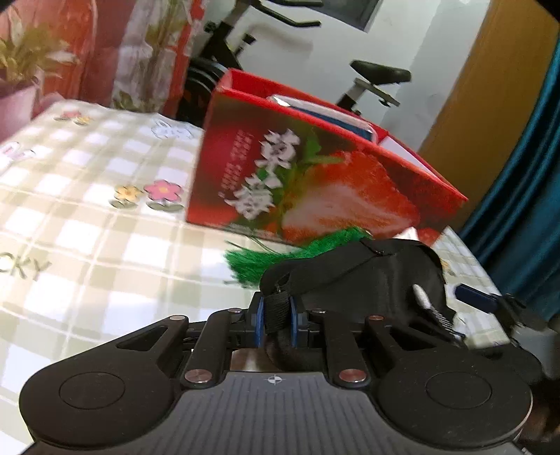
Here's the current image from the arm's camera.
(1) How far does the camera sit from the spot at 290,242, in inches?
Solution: 9.8 inches
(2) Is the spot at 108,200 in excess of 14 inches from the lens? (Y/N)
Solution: N
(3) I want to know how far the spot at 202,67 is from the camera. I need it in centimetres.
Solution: 81.3 centimetres
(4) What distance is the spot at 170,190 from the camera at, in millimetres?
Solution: 247 millimetres
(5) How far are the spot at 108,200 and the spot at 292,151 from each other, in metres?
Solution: 0.170 metres
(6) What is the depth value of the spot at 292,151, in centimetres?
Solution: 19.0 centimetres
